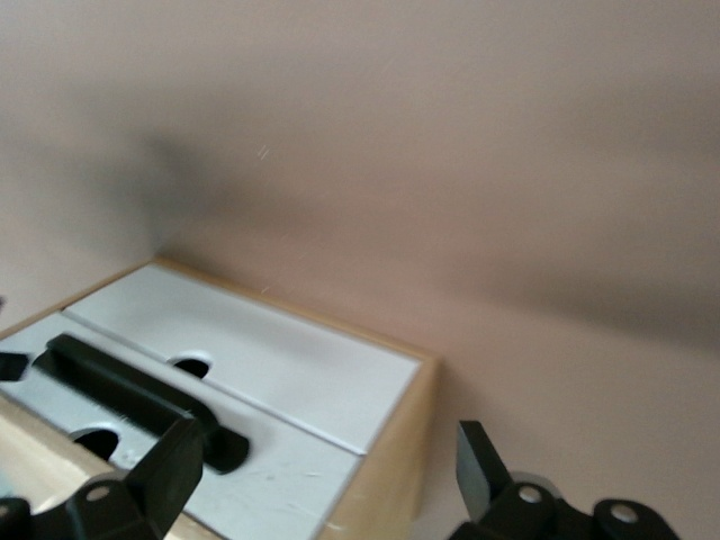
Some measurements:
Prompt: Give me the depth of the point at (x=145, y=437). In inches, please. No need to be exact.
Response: 11 in.

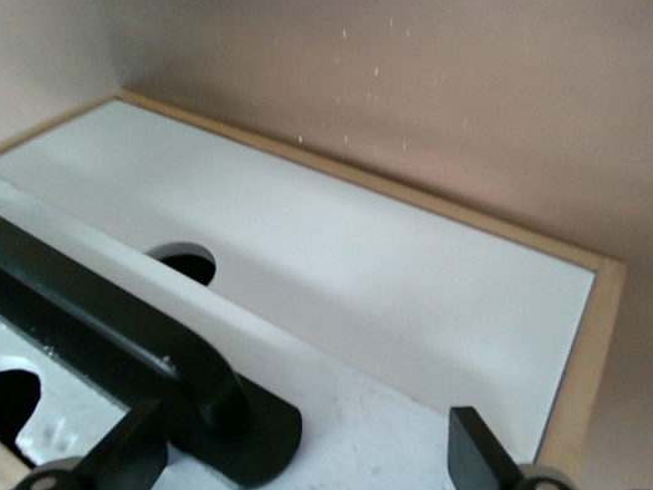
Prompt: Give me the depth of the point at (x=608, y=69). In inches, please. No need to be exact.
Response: 6 in.

